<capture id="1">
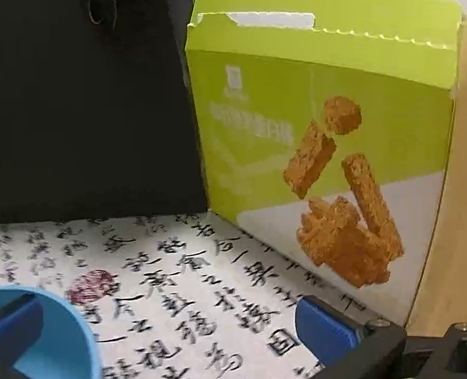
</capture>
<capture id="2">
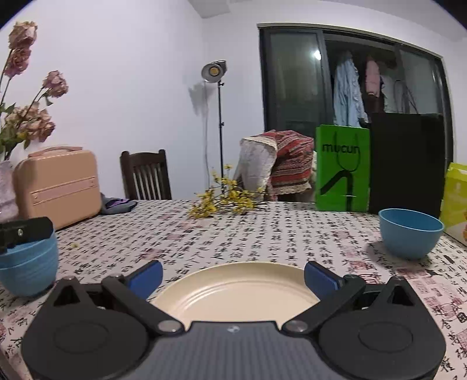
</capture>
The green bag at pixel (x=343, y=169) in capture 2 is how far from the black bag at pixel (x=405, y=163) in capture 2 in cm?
~21.1 cm.

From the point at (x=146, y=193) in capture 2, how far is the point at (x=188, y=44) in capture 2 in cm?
~147.8 cm.

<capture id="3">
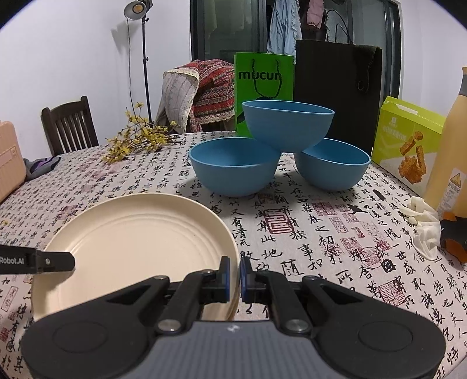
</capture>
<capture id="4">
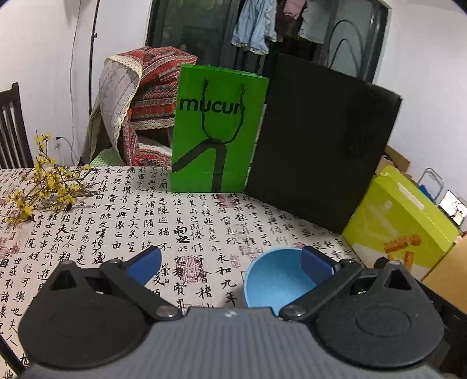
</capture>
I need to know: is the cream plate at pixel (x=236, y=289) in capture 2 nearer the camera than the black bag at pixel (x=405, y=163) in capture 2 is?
Yes.

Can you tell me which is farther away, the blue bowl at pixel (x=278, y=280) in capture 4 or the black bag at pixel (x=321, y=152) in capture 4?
The black bag.

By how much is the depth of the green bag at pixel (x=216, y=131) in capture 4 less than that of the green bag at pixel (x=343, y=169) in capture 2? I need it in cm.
18.7 cm.

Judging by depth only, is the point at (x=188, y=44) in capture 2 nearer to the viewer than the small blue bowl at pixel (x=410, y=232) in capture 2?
No.

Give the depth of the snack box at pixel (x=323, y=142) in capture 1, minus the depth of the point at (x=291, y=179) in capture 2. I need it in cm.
-95.9 cm.

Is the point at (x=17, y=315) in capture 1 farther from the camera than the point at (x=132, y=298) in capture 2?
Yes.

